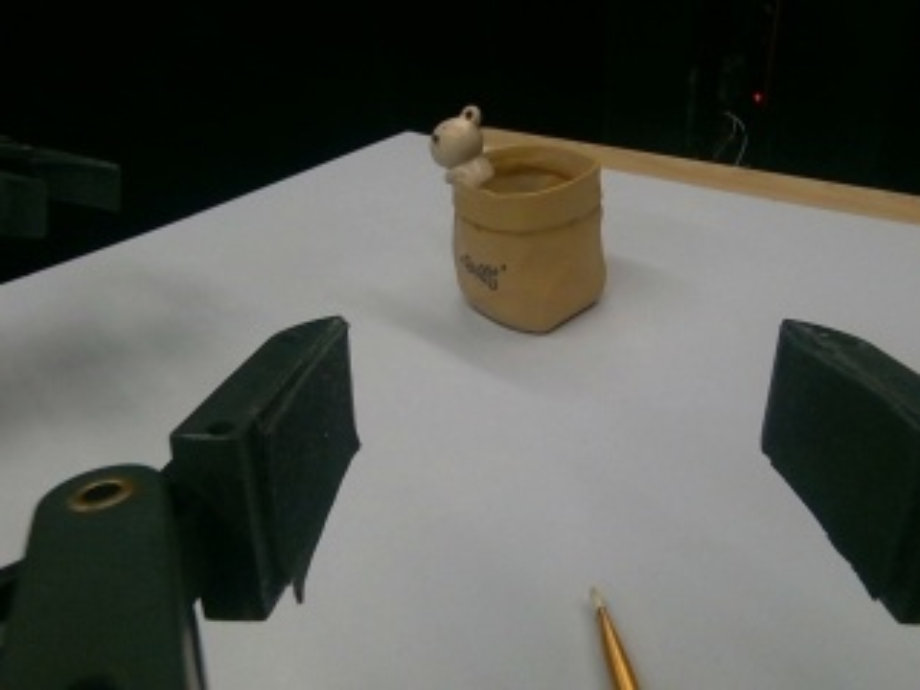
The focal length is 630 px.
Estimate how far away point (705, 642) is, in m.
0.181
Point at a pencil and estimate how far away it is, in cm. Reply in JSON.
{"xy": [616, 654], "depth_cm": 17.5}
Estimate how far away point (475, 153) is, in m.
0.306
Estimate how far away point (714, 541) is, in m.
0.209
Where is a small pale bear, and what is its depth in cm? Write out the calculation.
Position in the image: (458, 156)
Edge pixels: (452, 120), (467, 181)
Span in the image = √((467 - 452)² + (181 - 120)²) = 63 px
Real span ≈ 3.0 cm
Distance = focal length × real span / span in the image = 630 × 3.0 / 63 = 30.0 cm
